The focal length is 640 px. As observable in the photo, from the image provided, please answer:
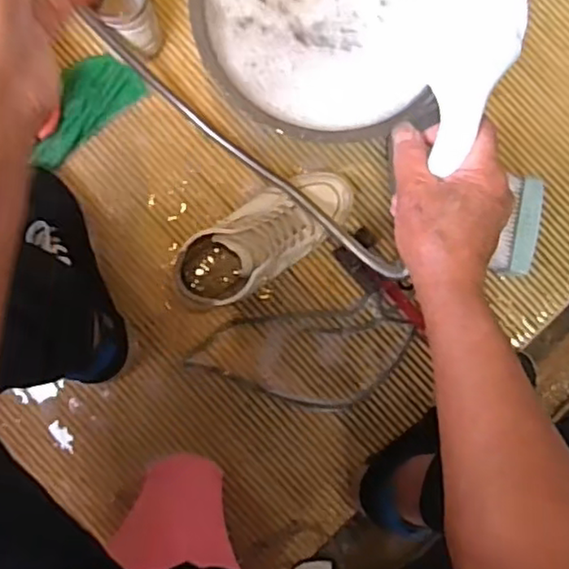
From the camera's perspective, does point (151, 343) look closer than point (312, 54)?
No

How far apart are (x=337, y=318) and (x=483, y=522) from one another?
0.430m

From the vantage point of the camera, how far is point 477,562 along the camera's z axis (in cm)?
38.3

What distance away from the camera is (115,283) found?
2.584 feet

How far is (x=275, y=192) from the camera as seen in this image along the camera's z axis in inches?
29.75

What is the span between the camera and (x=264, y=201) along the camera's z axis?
0.747 m

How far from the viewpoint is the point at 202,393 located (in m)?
0.799

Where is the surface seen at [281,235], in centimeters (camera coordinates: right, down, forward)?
(-0.5, -5.7, 72.8)

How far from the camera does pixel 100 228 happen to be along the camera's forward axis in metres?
0.783

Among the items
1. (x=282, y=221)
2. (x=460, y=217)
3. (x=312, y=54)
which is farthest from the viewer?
(x=282, y=221)

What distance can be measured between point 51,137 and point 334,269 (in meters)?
0.378

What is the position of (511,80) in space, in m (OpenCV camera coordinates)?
(0.295, -0.266, 0.830)

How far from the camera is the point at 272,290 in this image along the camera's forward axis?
0.794 m

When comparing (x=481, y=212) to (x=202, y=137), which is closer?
(x=481, y=212)

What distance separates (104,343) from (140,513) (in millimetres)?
189

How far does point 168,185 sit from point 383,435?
1.330 feet

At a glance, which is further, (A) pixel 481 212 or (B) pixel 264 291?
(B) pixel 264 291

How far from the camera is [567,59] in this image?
830mm

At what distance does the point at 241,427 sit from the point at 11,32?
23.09 inches

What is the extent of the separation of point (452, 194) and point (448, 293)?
0.072 meters

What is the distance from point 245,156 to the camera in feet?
2.596

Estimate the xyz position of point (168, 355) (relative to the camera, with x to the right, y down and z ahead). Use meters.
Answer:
(-0.142, 0.085, 0.792)

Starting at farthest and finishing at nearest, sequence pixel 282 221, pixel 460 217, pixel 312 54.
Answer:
pixel 282 221 > pixel 312 54 > pixel 460 217
